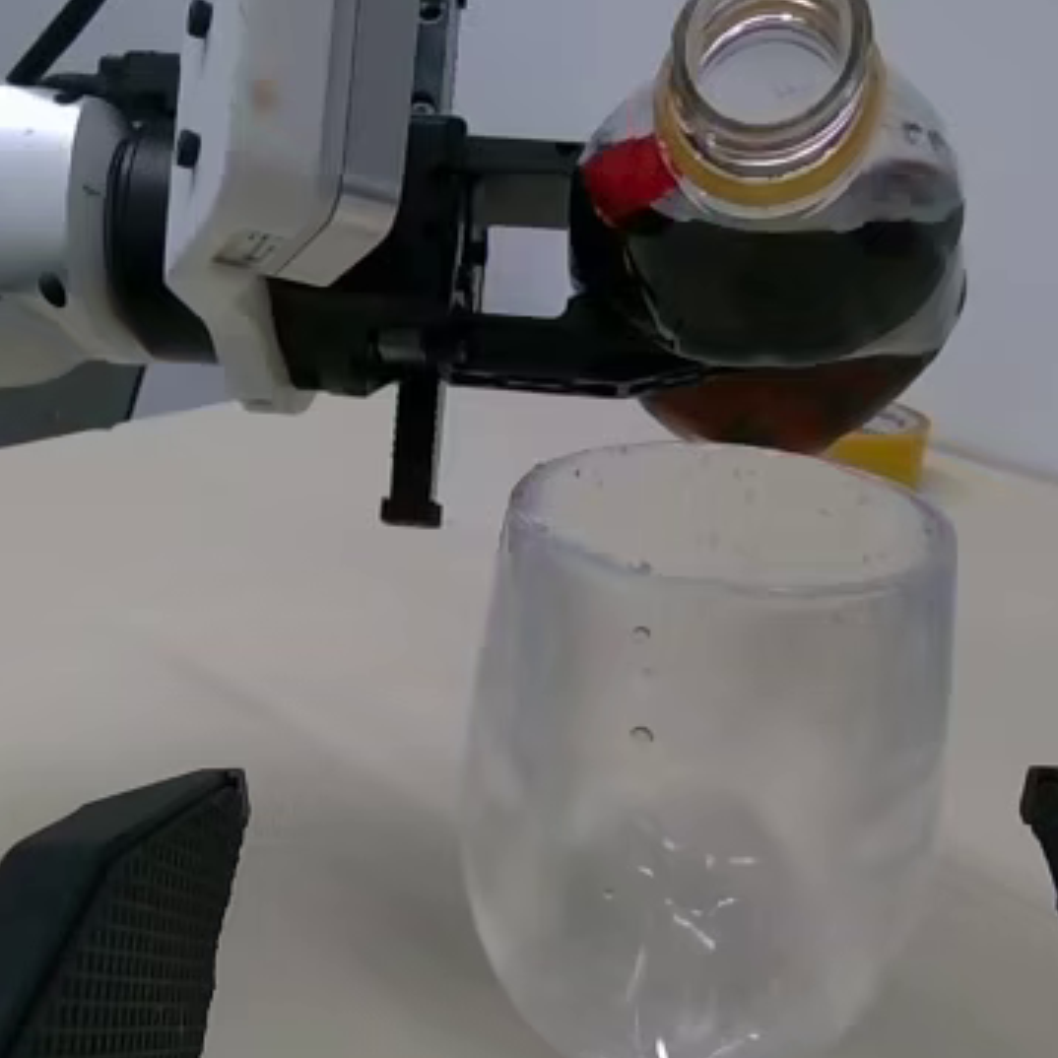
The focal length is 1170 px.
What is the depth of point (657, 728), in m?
0.163
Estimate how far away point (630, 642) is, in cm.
15.9
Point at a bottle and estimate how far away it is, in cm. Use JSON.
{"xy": [772, 199], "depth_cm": 18.5}
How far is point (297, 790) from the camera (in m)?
0.411
